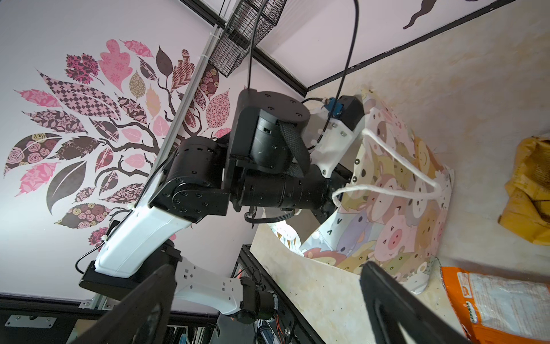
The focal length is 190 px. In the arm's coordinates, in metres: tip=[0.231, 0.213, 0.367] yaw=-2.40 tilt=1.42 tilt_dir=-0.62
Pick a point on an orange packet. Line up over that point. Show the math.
Orange packet: at (495, 324)
Where the gripper would land: (486, 340)
Gap right in the picture ~ 0.017 m
Gap up in the picture ~ 0.011 m
Picture right, in the arm's axes = (cos(yaw), sin(yaw)) = (cos(-2.40), sin(-2.40)) = (-0.737, -0.675)
Picture up, in the arm's axes = (-sin(yaw), cos(yaw)) = (0.675, -0.737)
Move = gap right * picture right + gap up * picture up = 0.017 * (-0.737, -0.675) + 0.011 * (0.675, -0.737) = (-0.005, -0.020) m
Target = tip + move = (0.231, 0.213) + (-0.005, -0.020) = (0.226, 0.193) m
Length of the move = sqrt((-0.005)**2 + (-0.020)**2) = 0.021 m
Lined up before the move (within 0.02 m)? 0.021 >= 0.02, so no
